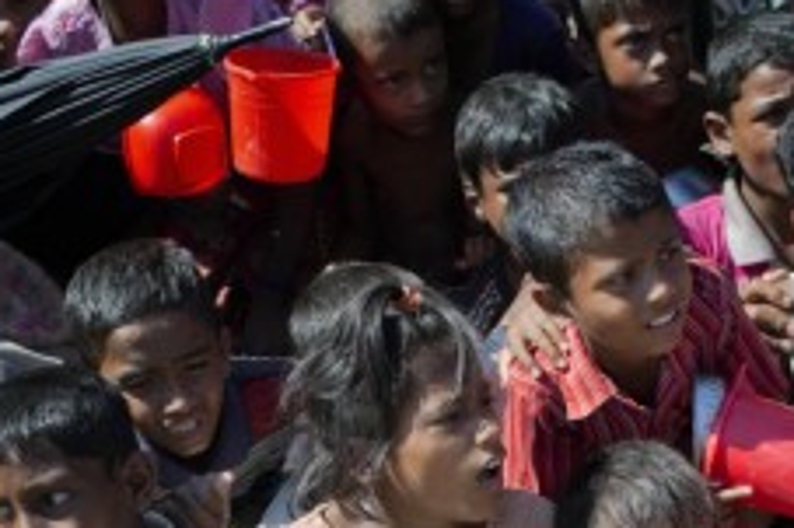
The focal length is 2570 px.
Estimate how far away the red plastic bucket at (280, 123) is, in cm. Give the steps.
Edge pixels: (282, 47), (282, 185)
True span ≈ 24.5 cm
Span in the image = 185 − 47 = 138 px
Distance from the camera = focal length × true span / span in the image = 2570 × 24.5 / 138 = 456.3 cm
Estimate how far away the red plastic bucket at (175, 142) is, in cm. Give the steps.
Edge pixels: (194, 85), (194, 197)
True span ≈ 19.7 cm
Span in the image = 197 − 85 = 112 px
Distance from the camera = focal length × true span / span in the image = 2570 × 19.7 / 112 = 452.0 cm
